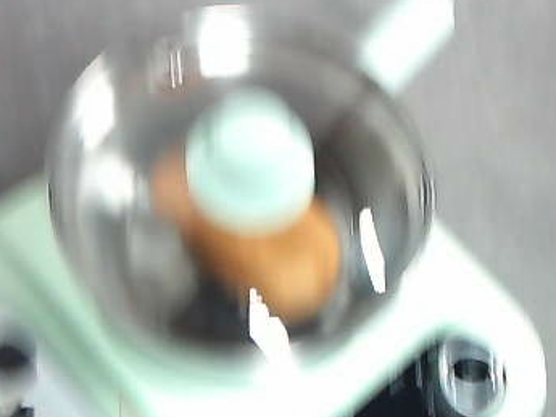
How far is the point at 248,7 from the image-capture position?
1.645ft

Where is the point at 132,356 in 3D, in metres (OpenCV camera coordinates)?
(-0.069, 0.070, 0.346)

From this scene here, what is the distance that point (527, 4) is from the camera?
526mm

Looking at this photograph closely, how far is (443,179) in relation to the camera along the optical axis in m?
0.470

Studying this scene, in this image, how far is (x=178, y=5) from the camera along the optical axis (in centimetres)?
49.7

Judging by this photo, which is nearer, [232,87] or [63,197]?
[63,197]

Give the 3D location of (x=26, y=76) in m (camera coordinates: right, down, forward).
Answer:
(-0.156, -0.082, 0.467)

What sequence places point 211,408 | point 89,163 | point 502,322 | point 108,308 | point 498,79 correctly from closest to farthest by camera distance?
point 108,308 → point 89,163 → point 211,408 → point 502,322 → point 498,79

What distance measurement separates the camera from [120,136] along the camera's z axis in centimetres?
30.7

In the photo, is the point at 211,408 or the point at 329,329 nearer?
the point at 329,329

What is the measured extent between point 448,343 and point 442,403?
0.030 m

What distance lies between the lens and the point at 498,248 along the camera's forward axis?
1.493ft

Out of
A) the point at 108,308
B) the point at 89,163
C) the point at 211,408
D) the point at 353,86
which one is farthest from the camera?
the point at 211,408

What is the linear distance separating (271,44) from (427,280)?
0.150m

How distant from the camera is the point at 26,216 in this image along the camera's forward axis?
37.3 centimetres

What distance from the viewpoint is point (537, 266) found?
0.453m

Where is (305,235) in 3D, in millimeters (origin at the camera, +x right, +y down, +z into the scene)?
(11, 11, 303)

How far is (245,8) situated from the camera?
1.645 feet

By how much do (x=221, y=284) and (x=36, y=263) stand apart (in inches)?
4.48

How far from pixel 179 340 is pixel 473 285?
18.0 centimetres

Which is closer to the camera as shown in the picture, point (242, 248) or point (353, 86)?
point (242, 248)

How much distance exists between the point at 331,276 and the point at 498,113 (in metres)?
0.244

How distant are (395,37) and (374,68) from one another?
2.1cm
